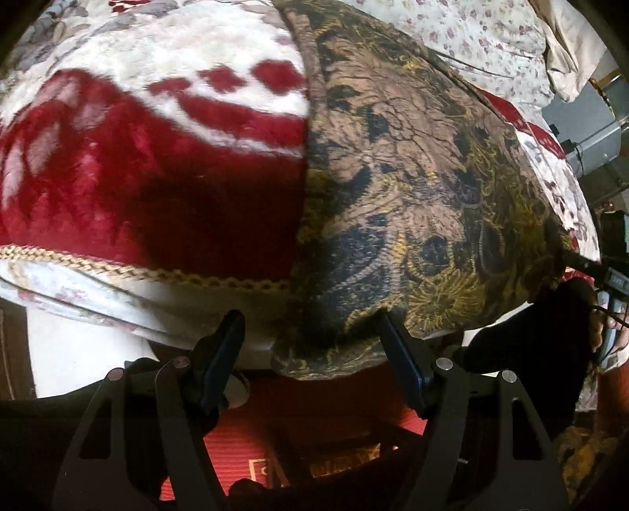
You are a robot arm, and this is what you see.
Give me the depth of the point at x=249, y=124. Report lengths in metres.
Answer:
Roughly 0.107 m from the viewpoint.
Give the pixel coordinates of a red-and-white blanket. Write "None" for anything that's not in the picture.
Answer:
x=130, y=165
